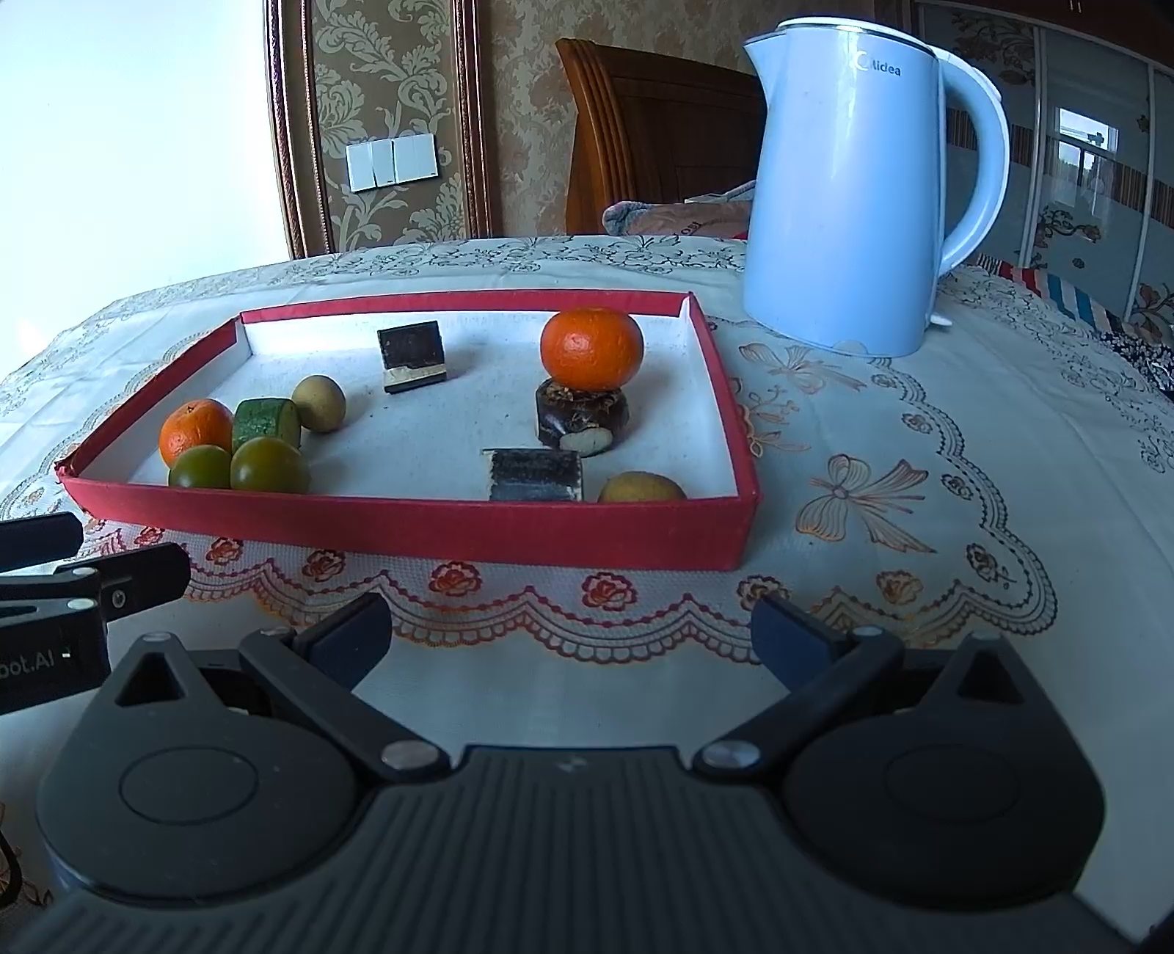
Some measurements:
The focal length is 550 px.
Once the picture is given a quarter turn to the left, is the orange at column 593, row 349 positioned lower or higher than the tall pale-blue electric kettle at column 850, row 246? lower
Would the tall pale-blue electric kettle at column 850, row 246 have to move leftward in the picture to reach its centre? yes
